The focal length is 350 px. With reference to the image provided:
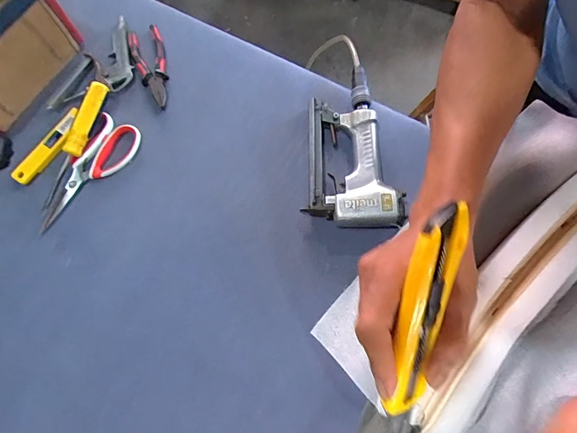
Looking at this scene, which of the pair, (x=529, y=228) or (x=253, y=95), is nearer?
(x=529, y=228)

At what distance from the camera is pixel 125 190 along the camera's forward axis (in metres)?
0.504

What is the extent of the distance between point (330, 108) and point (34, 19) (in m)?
0.430

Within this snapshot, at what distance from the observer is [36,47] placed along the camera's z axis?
50.7 centimetres

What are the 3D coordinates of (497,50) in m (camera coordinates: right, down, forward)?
(0.170, -0.134, 0.287)

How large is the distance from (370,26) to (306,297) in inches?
55.35

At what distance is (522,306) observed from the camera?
0.271 metres

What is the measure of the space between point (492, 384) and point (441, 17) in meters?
1.634

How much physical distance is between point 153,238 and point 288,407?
28.2 cm

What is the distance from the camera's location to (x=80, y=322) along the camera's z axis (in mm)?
459

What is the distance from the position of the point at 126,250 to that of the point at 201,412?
0.756ft

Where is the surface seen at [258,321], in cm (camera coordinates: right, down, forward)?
(-3.8, 13.6, 45.7)

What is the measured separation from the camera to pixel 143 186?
0.507 m

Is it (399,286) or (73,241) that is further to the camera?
(73,241)

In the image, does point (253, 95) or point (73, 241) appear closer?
point (73, 241)

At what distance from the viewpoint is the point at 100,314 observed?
1.511 ft

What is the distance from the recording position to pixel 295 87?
55.8 cm

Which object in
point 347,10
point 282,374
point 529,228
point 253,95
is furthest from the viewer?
point 347,10

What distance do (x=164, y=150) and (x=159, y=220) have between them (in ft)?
0.359

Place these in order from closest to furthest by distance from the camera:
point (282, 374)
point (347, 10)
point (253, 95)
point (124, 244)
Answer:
point (282, 374) → point (124, 244) → point (253, 95) → point (347, 10)

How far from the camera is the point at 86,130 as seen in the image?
0.512 meters

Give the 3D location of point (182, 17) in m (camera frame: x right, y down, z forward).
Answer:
(-0.186, -0.349, 0.619)

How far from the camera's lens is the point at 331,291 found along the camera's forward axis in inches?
18.31
